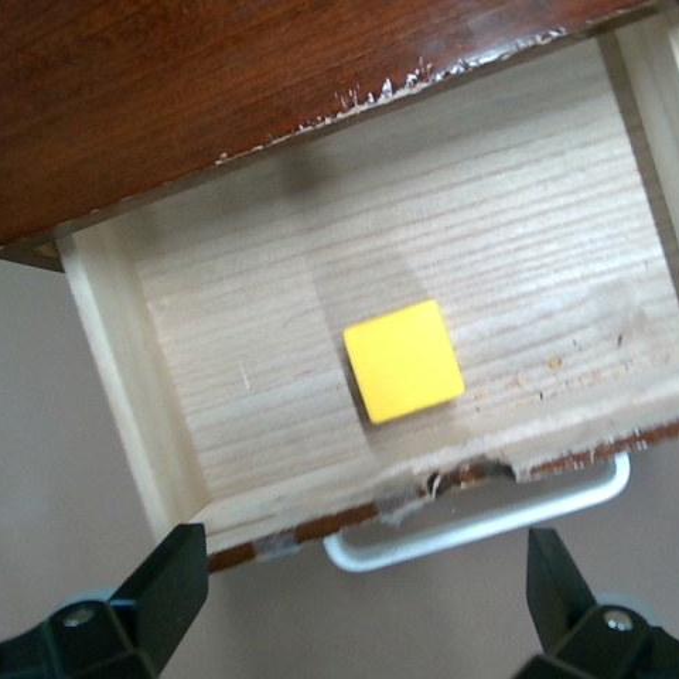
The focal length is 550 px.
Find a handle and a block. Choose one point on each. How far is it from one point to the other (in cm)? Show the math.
Handle: at (355, 559), depth ≈ 29.2 cm
Block: at (402, 360), depth ≈ 26.8 cm
Difference across the image ≈ 11.0 cm
Depth difference = 29.2 − 26.8 = 2.4 cm
Distance = √(difference across the image² + depth difference²) = √(11.0² + 2.4²) = 11.3 cm
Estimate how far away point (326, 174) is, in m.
0.314
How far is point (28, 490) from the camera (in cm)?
45.0
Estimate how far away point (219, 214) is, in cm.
31.7
